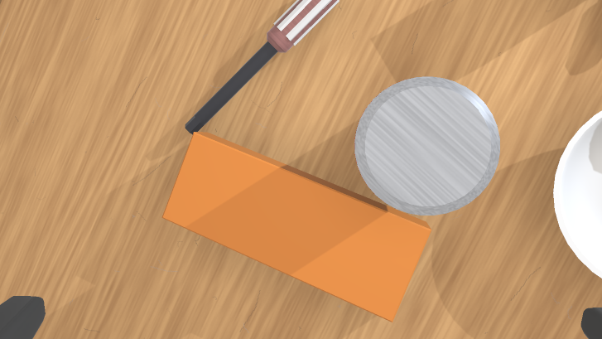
Input: Does the ray from the fingers go within 0.63 in of the screwdriver seen at (x=276, y=43)? Yes or no?
Output: No.
Input: From the tips of the fingers, how far is it to the block seen at (x=297, y=224)?
Output: Approximately 8.2 in.
Input: In which direction and by how much should the end effector translate sideways to align with the can seen at (x=427, y=146)?
Output: Right: 2.0 in.
Input: Relative to the hand, does point (x=593, y=90) fall on the left or right?
Output: Right.
Input: Where does the can seen at (x=427, y=146) lie vertically with respect to the gripper's line of approach, according to the wrist camera?
Output: Up: 0.2 in.
Input: Where do I need to move, side to side and up and down, to be pointing at point (x=238, y=315)?
Output: Left: 1.0 in, down: 5.8 in.
Input: Tell me how much farther the gripper must advance to line up with the can seen at (x=427, y=146).
Output: Approximately 3.8 in.
Input: remaining TCP advance to the screwdriver seen at (x=276, y=43)?
Output: Approximately 9.4 in.
